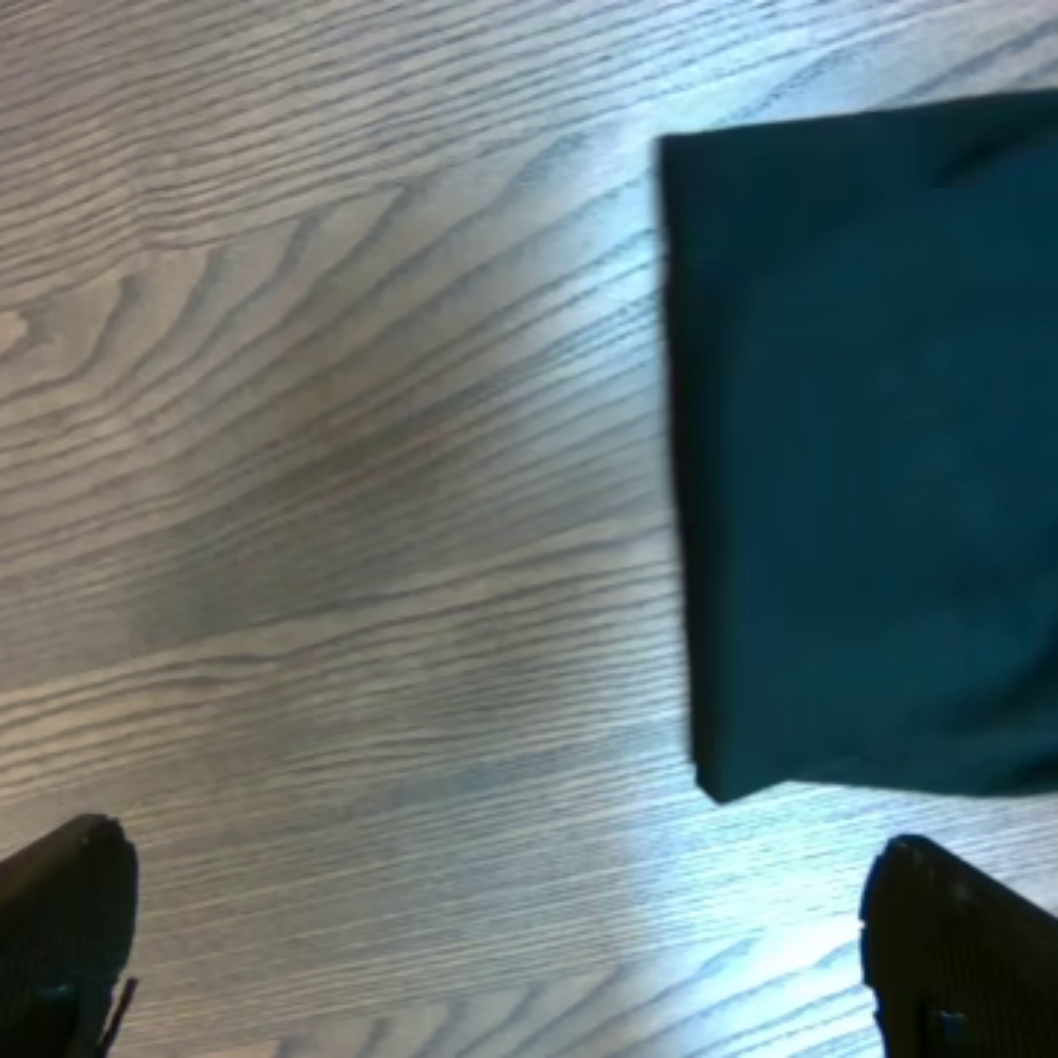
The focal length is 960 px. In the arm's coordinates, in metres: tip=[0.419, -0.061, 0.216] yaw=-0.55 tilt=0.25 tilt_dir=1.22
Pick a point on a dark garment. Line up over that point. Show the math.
Dark garment: at (1053, 310)
Where the gripper would land: (536, 489)
Error right in the image ≈ 0.157 m
Error up in the image ≈ 0.060 m
Image right, in the arm's axes = (cos(yaw), sin(yaw)) = (cos(-0.55), sin(-0.55)) = (0.853, -0.523)
Image up, in the arm's axes = (-sin(yaw), cos(yaw)) = (0.523, 0.853)
Move = error right × image right + error up × image up = 0.157 × (0.853, -0.523) + 0.060 × (0.523, 0.853) = (0.165, -0.031) m
Goal = tip + move = (0.419, -0.061) + (0.165, -0.031) = (0.584, -0.092) m
Length of the move = √(0.165² + (-0.031)²) = 0.168 m
Already lined up (within 0.02 m)? 0.168 ≥ 0.02, so no
